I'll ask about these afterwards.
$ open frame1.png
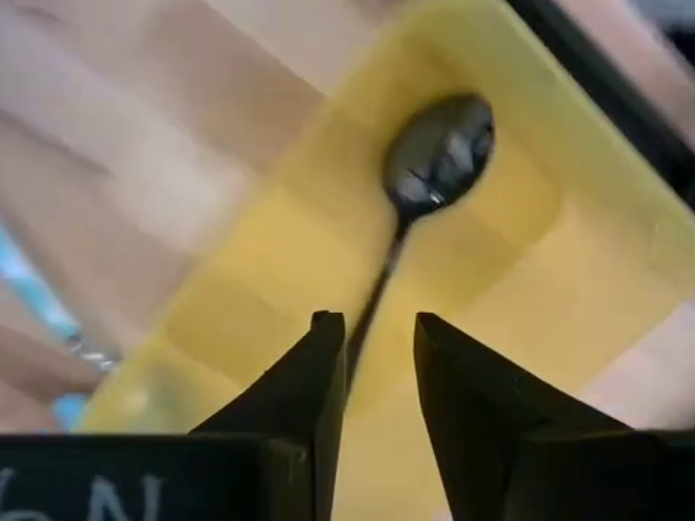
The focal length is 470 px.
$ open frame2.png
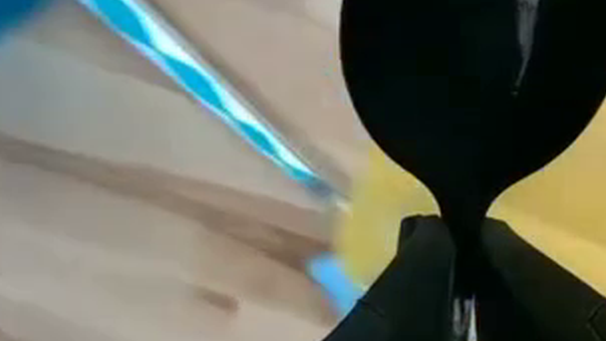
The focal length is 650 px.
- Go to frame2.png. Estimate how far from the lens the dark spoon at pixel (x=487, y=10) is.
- about 4 inches
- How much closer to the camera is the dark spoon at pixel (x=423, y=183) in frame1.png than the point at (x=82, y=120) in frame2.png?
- 4 inches
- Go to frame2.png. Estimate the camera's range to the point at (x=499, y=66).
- about 4 inches
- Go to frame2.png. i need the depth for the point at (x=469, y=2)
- about 4 inches
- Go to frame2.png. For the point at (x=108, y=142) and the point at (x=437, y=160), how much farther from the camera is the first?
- about 7 inches
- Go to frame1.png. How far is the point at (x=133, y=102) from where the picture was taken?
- about 7 inches
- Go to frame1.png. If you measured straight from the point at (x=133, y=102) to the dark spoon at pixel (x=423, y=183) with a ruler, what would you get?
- about 5 inches
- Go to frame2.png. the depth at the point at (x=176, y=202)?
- about 11 inches
